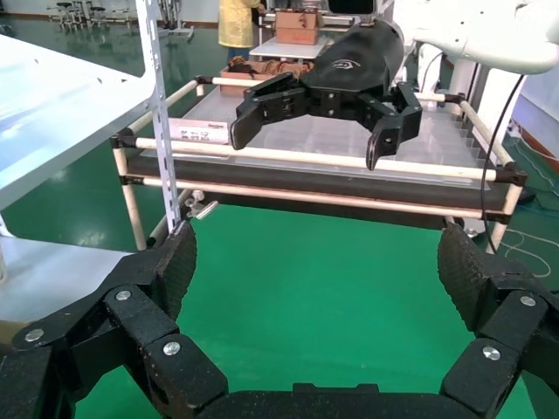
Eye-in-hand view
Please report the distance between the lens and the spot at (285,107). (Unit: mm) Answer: approx. 332 millimeters
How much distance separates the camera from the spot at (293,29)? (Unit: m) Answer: approx. 3.771 meters
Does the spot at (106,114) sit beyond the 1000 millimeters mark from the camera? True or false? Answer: false
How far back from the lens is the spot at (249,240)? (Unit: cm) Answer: approx. 77.2 centimeters
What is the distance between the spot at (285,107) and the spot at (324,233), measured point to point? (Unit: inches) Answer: approx. 19.4 inches
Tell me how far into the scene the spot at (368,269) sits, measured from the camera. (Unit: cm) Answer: approx. 70.6 centimeters
